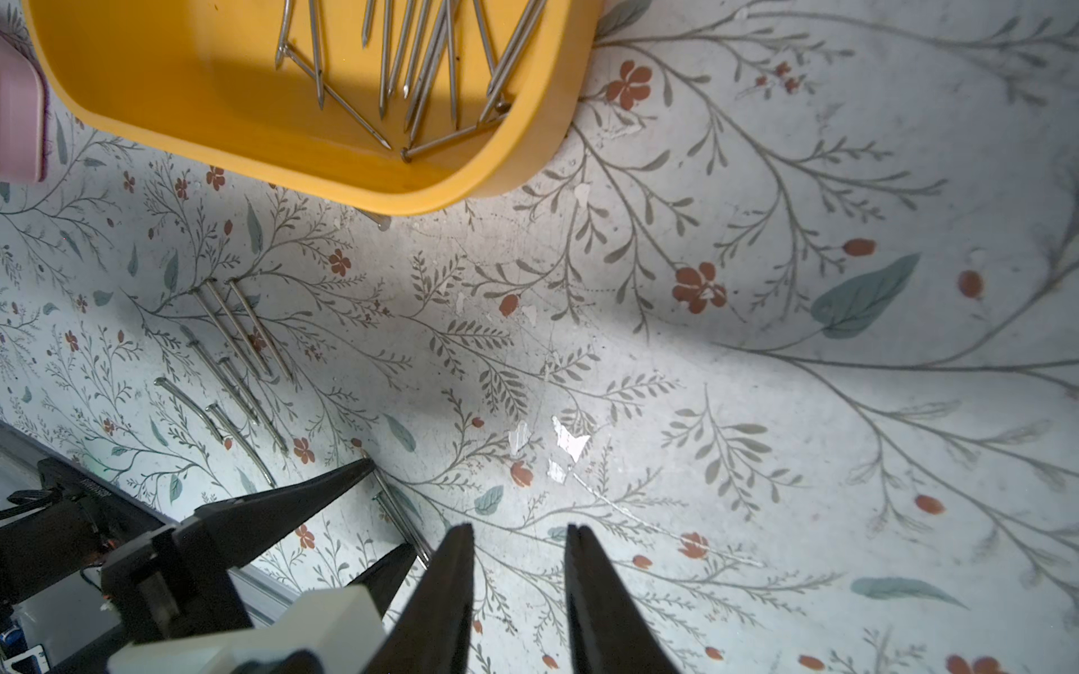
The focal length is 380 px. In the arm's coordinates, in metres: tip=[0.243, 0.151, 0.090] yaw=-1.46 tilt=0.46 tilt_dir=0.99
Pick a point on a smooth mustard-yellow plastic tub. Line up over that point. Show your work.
Smooth mustard-yellow plastic tub: pixel (163, 71)
Spot straight below the gripper: (593, 415)
Error right in the image ≈ -0.223 m
Error up in the image ≈ 0.156 m
Image right, in the arm's axes = (cos(yaw), sin(yaw)) = (cos(-1.46), sin(-1.46)) = (0.111, -0.994)
Image up, in the arm's axes = (-sin(yaw), cos(yaw)) = (0.994, 0.111)
Move = error right × image right + error up × image up = -0.223 × (0.111, -0.994) + 0.156 × (0.994, 0.111) = (0.130, 0.239) m
Goal = tip + move = (0.243, 0.151) + (0.130, 0.239) = (0.373, 0.390) m
Length of the move = √(0.130² + 0.239²) = 0.272 m
Lined up before moving (within 0.02 m)? 0.272 ≥ 0.02, so no
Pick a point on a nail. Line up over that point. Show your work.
Nail: pixel (230, 282)
Spot straight below the gripper: (593, 415)
Error right in the image ≈ -0.236 m
Error up in the image ≈ 0.052 m
Image right, in the arm's axes = (cos(yaw), sin(yaw)) = (cos(-1.46), sin(-1.46)) = (0.111, -0.994)
Image up, in the arm's axes = (-sin(yaw), cos(yaw)) = (0.994, 0.111)
Move = error right × image right + error up × image up = -0.236 × (0.111, -0.994) + 0.052 × (0.994, 0.111) = (0.025, 0.240) m
Goal = tip + move = (0.243, 0.151) + (0.025, 0.240) = (0.268, 0.391) m
Length of the move = √(0.025² + 0.240²) = 0.241 m
Lined up before moving (within 0.02 m)? 0.241 ≥ 0.02, so no
